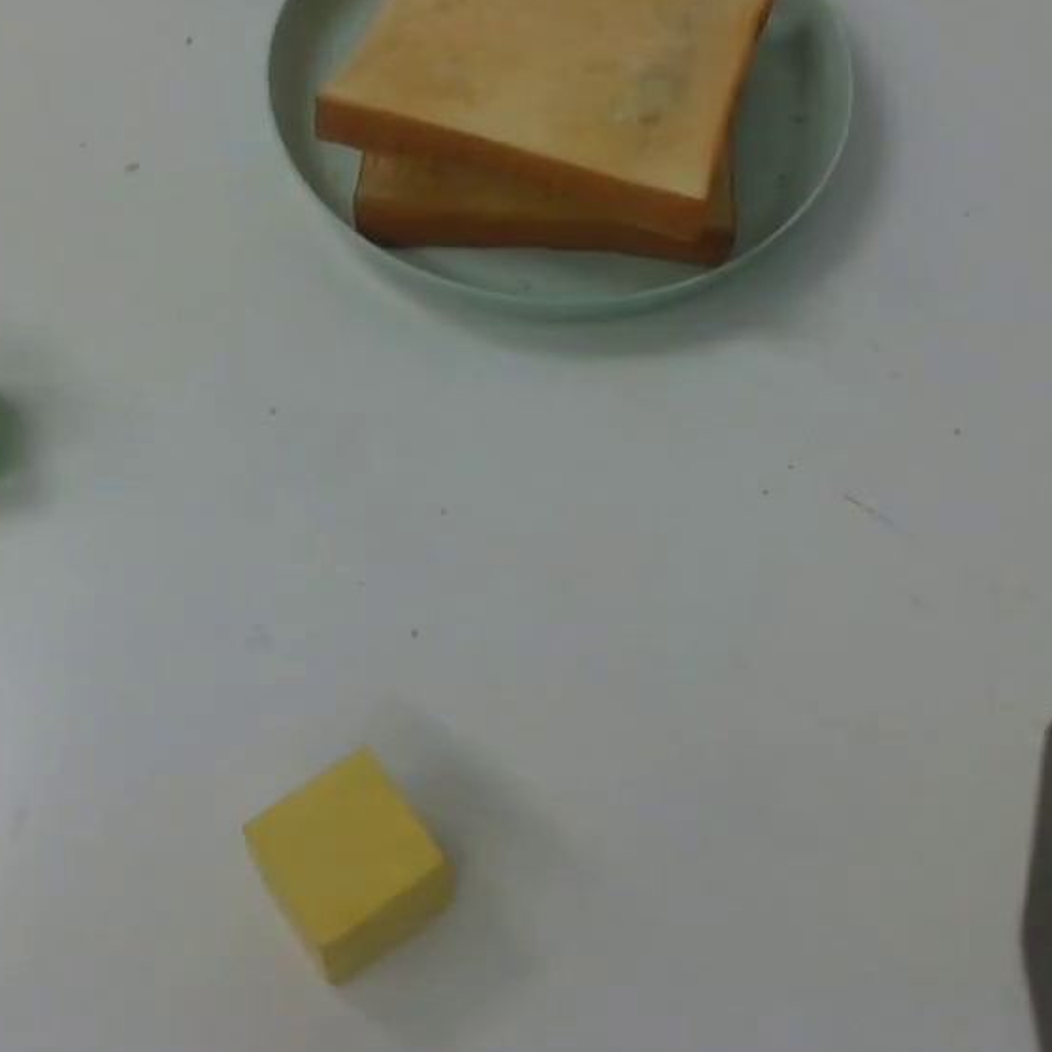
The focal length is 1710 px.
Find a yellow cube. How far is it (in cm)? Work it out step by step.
Position in the image: (351, 866)
Edges: (298, 788), (401, 942)
Size in pixels = √((401 - 298)² + (942 - 788)²) = 185 px
Real size ≈ 4.5 cm
Depth = focal length · real size / size in pixels = 1710 · 4.5 / 185 = 41.6 cm
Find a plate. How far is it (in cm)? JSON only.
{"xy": [536, 281], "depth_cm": 52.2}
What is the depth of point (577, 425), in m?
0.499
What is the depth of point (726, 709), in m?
0.453
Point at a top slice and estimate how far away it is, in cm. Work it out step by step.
Position in the image: (560, 42)
Edges: (384, 9), (732, 107)
Size in pixels = √((732 - 384)² + (107 - 9)²) = 362 px
Real size ≈ 10.9 cm
Depth = focal length · real size / size in pixels = 1710 · 10.9 / 362 = 51.5 cm
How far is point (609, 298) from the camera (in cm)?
50.1
